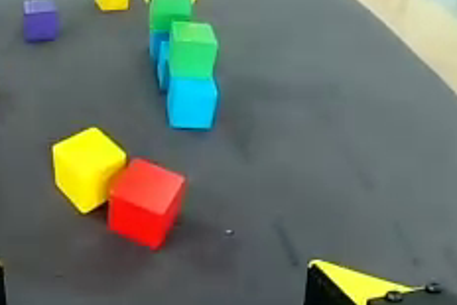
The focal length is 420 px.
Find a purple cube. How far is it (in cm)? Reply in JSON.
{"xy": [42, 26], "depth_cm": 36.5}
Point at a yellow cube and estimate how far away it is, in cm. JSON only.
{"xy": [89, 160], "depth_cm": 21.5}
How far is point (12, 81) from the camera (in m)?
0.317
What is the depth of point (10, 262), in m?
0.194
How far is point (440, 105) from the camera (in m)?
0.373
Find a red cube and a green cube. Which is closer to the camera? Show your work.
Red cube: pixel (146, 195), depth ≈ 20.3 cm
Green cube: pixel (194, 46), depth ≈ 27.6 cm
Comparison: 20.3 < 27.6
Closer: red cube
